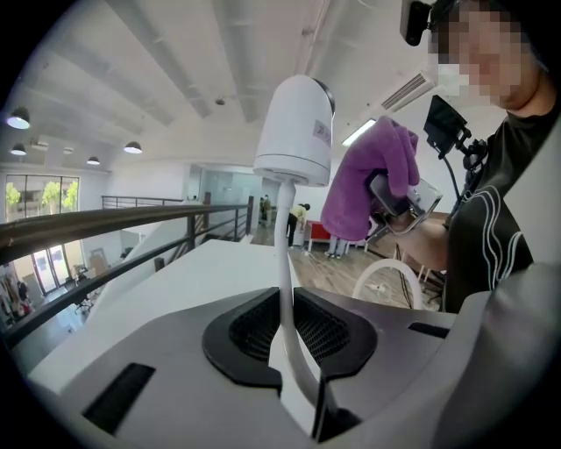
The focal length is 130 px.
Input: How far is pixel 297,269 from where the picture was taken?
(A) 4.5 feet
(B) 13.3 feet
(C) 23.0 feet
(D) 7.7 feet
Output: (D)
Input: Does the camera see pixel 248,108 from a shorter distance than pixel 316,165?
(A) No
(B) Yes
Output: (A)
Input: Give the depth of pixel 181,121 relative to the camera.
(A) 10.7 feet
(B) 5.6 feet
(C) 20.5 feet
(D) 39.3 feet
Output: (A)
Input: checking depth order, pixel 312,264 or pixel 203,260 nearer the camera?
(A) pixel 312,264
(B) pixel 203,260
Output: (B)
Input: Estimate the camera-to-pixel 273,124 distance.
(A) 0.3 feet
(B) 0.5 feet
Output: (A)
